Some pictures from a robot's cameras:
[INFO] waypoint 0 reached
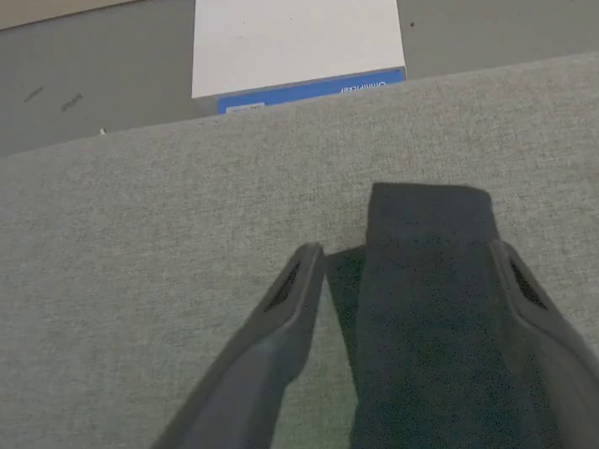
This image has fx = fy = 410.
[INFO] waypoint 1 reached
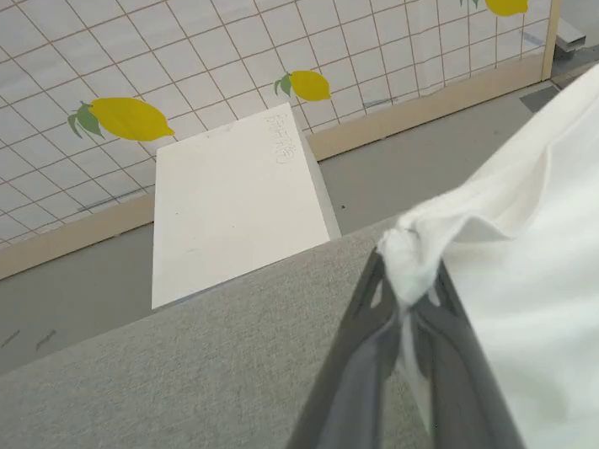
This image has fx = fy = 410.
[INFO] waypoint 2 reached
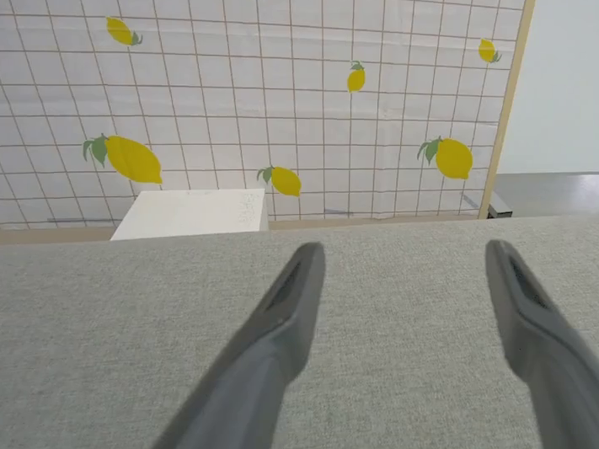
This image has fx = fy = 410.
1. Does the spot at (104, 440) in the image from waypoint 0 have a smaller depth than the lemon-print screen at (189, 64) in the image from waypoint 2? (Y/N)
Y
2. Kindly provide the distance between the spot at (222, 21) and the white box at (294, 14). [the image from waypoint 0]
3.2 inches
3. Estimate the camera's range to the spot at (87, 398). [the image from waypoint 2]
8.0 inches
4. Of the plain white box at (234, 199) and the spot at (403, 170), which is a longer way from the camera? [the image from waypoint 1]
the spot at (403, 170)
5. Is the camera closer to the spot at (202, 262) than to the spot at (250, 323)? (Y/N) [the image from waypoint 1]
N
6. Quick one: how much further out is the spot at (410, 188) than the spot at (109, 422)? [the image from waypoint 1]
19.1 inches
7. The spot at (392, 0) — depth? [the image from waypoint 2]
25.8 inches
